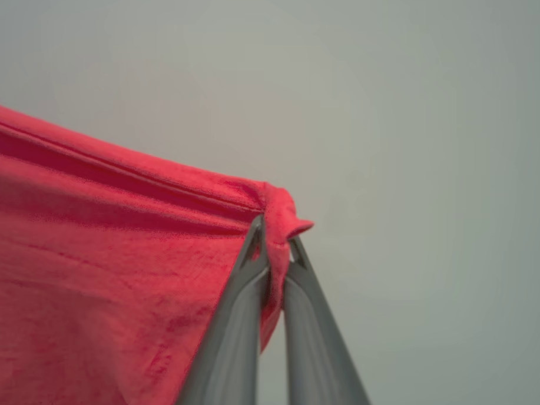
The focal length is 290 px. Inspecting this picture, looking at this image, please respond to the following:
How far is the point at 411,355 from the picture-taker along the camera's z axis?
39.8 centimetres

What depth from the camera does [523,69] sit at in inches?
12.21

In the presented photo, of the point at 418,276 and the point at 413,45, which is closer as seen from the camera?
the point at 413,45

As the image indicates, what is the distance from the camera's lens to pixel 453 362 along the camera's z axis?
40.0 cm

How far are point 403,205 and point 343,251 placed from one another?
0.098m

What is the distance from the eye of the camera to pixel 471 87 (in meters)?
0.328

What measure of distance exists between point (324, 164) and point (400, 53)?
158 millimetres

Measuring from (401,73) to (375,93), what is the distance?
3.6 centimetres

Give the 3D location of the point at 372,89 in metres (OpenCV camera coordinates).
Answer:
(0.125, -0.139, 0.353)

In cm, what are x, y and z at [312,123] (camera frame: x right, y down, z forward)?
(5.7, -10.6, 38.4)

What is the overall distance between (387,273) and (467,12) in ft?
1.055

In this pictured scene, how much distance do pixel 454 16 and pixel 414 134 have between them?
136 millimetres

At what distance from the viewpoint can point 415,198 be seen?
36.6cm

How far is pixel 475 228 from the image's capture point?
0.366 metres

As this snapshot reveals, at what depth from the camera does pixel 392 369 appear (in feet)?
1.324

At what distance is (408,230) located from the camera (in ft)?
1.229

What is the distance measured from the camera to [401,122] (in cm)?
35.2

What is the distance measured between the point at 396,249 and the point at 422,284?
0.183ft

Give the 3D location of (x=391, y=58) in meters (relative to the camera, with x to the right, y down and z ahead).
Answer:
(0.146, -0.173, 0.344)
